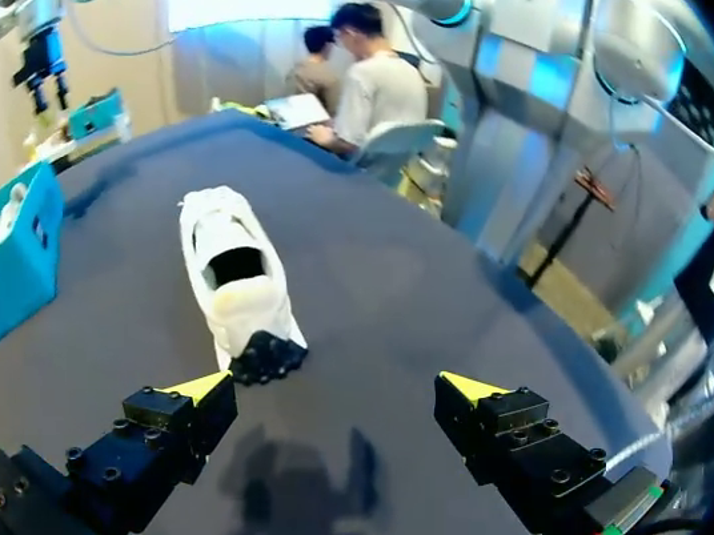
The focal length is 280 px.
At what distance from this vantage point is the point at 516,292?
0.403m

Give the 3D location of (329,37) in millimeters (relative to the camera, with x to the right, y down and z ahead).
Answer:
(-149, -1531, 1409)

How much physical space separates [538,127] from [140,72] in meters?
2.362

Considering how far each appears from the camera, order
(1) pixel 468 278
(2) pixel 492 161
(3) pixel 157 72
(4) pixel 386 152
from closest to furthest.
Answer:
(1) pixel 468 278, (2) pixel 492 161, (4) pixel 386 152, (3) pixel 157 72

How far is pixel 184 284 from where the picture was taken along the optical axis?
0.317m

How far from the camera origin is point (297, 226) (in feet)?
1.403

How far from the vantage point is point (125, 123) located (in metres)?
1.053

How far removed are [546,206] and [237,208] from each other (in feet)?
2.472

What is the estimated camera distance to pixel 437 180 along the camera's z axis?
1.982 m

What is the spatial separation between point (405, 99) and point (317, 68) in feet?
3.266

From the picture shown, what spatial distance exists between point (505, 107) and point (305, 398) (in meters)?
0.668

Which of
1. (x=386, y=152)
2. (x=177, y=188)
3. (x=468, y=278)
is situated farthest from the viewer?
(x=386, y=152)

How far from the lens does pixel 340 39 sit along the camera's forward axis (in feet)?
2.925

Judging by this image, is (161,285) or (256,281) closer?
(256,281)

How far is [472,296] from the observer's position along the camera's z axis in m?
0.382

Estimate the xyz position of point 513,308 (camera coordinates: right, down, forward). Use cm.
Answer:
(23.8, 6.0, 37.8)

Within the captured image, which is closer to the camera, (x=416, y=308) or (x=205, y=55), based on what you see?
(x=416, y=308)

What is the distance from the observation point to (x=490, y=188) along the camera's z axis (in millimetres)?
669

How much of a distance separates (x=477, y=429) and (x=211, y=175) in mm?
605

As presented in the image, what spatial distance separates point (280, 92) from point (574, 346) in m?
2.422

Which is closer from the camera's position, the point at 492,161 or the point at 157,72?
the point at 492,161

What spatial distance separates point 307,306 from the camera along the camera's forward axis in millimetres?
328

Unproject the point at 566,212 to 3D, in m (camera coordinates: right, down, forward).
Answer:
(1.652, -0.430, 1.729)
